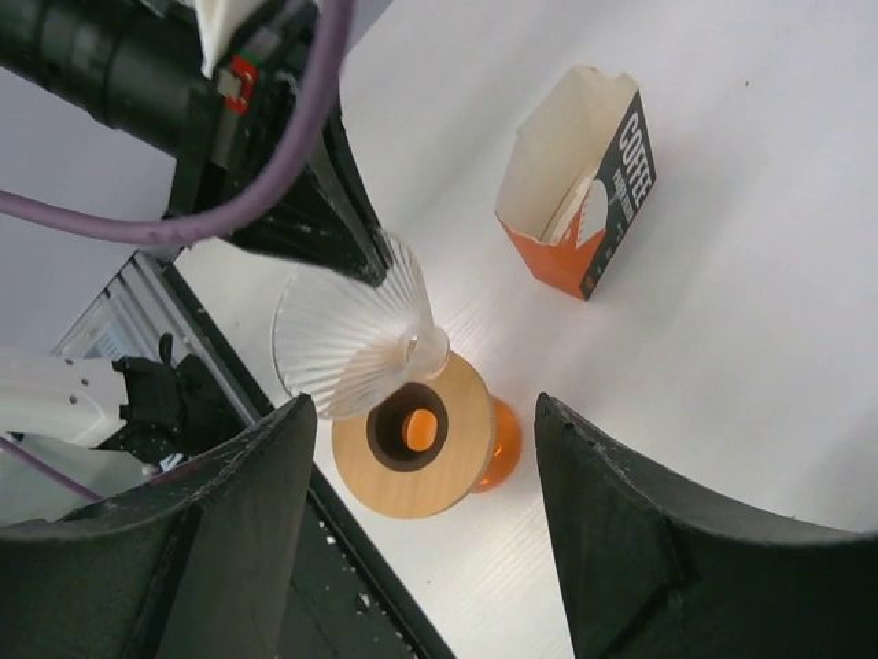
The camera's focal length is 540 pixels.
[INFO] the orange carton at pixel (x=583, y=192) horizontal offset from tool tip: 10.8 cm to the right.
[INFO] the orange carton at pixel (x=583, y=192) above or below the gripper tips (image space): Above.
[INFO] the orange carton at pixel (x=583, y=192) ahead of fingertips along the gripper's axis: 24.4 cm.
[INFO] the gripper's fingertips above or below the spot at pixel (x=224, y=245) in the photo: Below.
